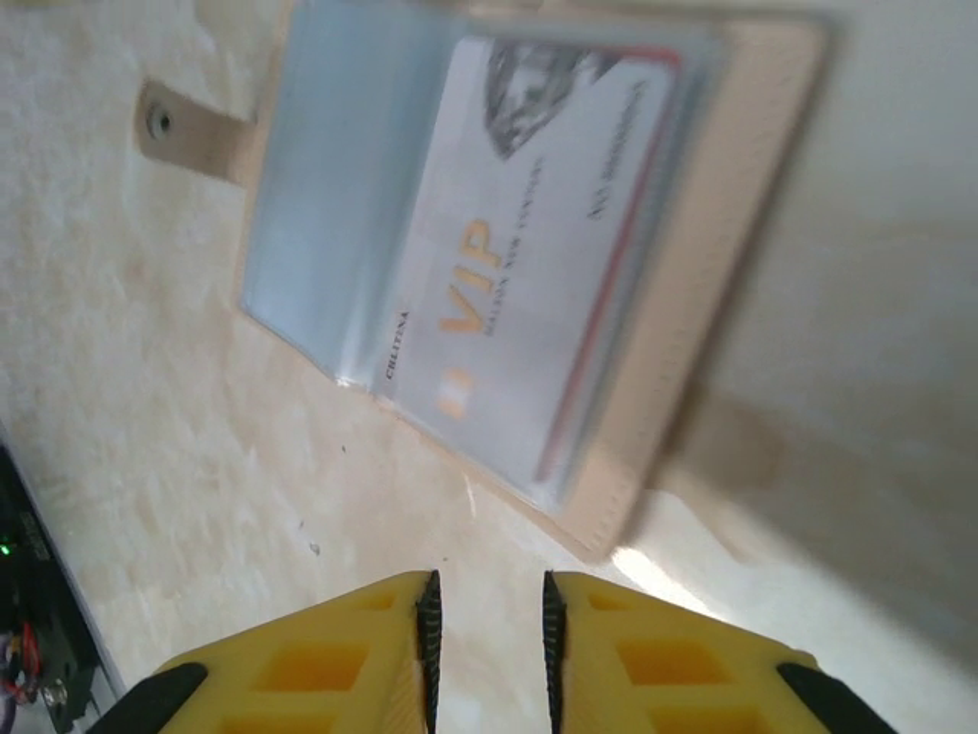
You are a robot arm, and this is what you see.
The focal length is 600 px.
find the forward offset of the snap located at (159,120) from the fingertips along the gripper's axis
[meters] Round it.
0.12 meters.
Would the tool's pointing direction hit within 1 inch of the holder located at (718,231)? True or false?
False.
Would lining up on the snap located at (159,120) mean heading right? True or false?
False.
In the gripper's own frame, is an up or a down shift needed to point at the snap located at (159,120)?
Up.
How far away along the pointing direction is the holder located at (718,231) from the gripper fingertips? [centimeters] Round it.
4 centimeters.
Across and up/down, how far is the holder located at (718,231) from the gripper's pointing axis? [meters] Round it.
0.04 meters to the right, 0.05 meters up.
